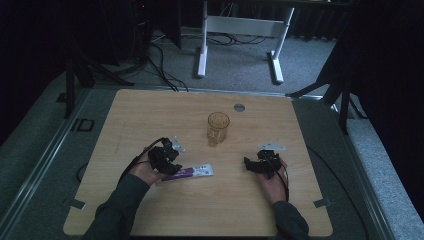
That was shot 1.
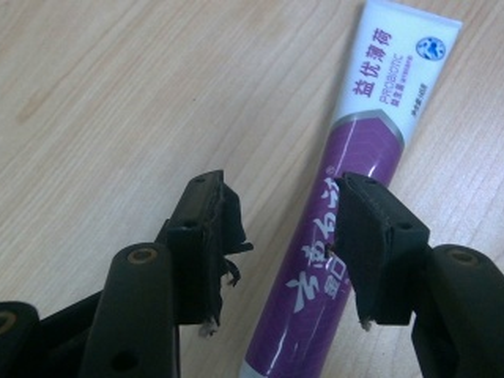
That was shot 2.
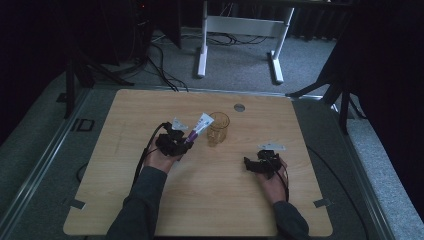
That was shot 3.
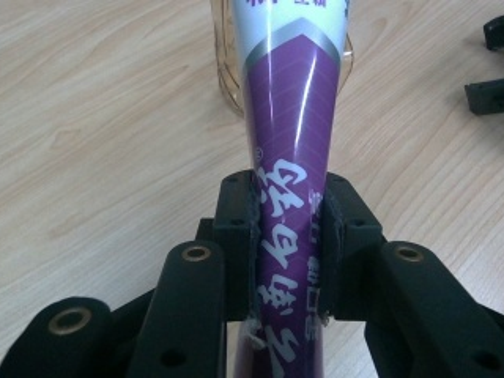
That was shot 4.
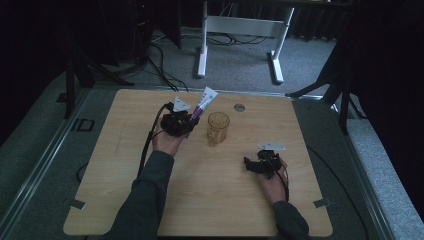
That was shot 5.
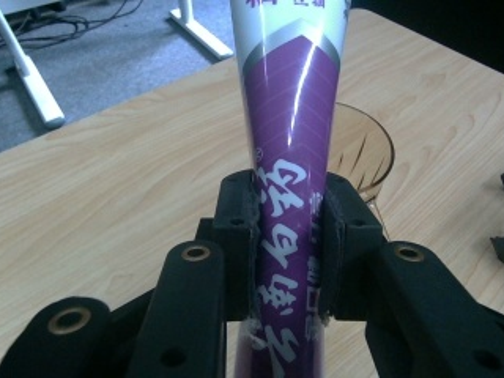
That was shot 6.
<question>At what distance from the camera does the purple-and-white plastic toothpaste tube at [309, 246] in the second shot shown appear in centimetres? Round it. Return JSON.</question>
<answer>{"estimate_cm": 13}</answer>
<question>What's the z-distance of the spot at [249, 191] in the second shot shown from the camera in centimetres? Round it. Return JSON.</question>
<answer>{"estimate_cm": 16}</answer>
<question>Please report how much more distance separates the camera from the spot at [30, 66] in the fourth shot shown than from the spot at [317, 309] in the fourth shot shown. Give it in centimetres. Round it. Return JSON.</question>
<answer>{"estimate_cm": 16}</answer>
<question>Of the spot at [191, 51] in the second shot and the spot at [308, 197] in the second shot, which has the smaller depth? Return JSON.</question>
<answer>{"estimate": "spot at [308, 197] in the second shot"}</answer>
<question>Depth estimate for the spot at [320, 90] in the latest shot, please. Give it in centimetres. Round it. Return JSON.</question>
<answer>{"estimate_cm": 9}</answer>
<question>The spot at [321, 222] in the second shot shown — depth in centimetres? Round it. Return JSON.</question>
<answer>{"estimate_cm": 13}</answer>
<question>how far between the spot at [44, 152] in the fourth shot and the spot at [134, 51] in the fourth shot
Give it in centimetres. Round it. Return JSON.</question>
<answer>{"estimate_cm": 10}</answer>
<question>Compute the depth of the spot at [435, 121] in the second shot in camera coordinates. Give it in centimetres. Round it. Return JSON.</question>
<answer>{"estimate_cm": 16}</answer>
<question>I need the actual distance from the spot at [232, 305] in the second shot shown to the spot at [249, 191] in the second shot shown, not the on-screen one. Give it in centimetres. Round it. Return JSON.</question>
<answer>{"estimate_cm": 5}</answer>
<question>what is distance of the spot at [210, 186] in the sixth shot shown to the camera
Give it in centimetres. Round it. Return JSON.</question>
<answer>{"estimate_cm": 31}</answer>
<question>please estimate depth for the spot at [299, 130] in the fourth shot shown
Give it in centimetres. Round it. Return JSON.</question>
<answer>{"estimate_cm": 9}</answer>
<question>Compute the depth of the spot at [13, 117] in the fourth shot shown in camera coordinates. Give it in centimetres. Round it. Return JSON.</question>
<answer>{"estimate_cm": 23}</answer>
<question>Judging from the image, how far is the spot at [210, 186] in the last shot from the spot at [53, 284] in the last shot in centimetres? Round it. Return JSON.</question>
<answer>{"estimate_cm": 14}</answer>
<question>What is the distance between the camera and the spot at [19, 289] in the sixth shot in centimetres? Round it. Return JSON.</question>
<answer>{"estimate_cm": 24}</answer>
